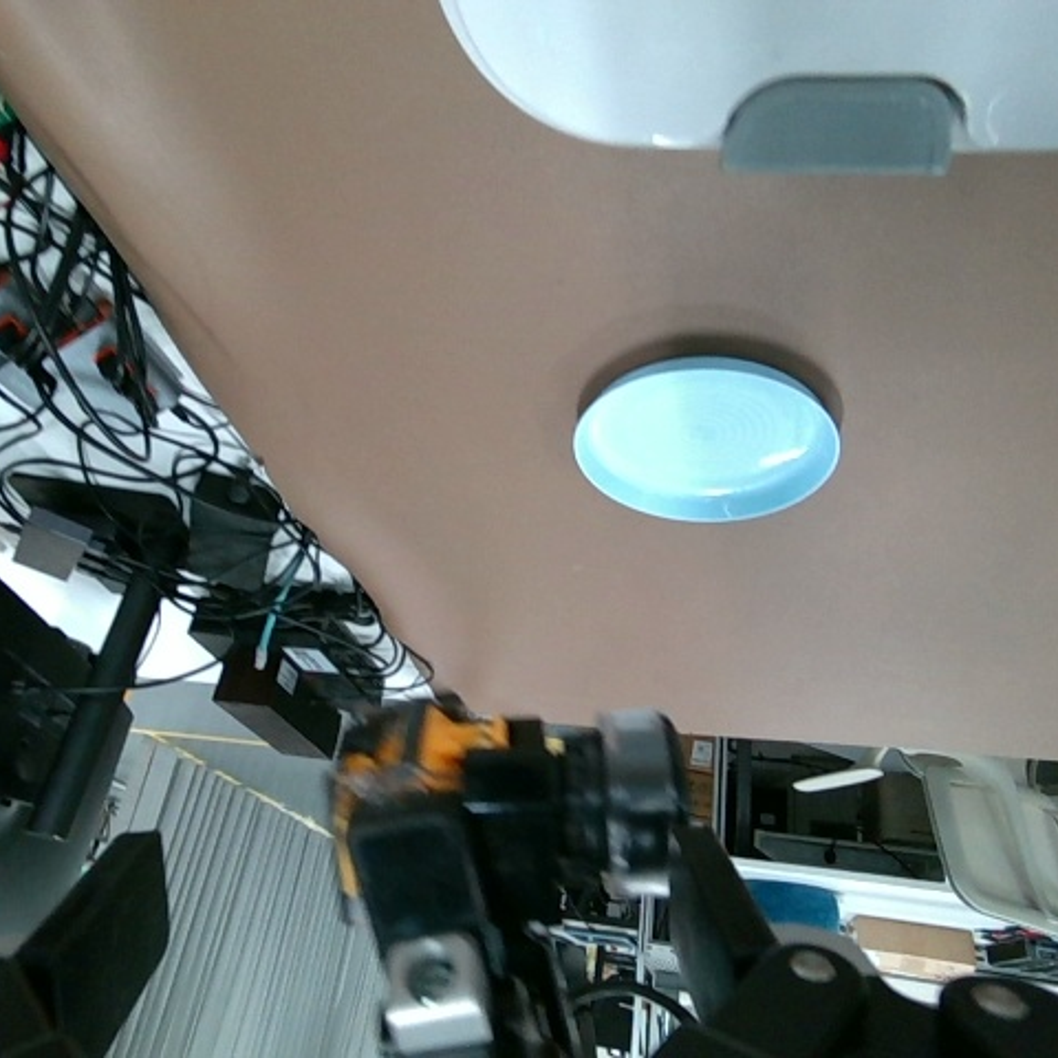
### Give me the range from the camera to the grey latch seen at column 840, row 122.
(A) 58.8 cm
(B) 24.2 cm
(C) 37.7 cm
(B) 24.2 cm

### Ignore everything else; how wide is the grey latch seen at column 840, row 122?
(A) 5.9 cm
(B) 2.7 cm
(B) 2.7 cm

